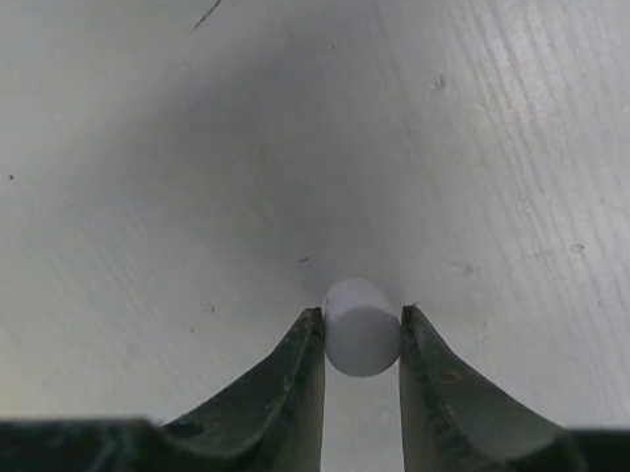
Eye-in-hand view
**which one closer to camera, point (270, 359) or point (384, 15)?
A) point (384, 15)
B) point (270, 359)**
B

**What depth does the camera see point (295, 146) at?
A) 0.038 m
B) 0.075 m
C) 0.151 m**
C

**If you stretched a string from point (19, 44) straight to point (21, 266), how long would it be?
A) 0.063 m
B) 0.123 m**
A

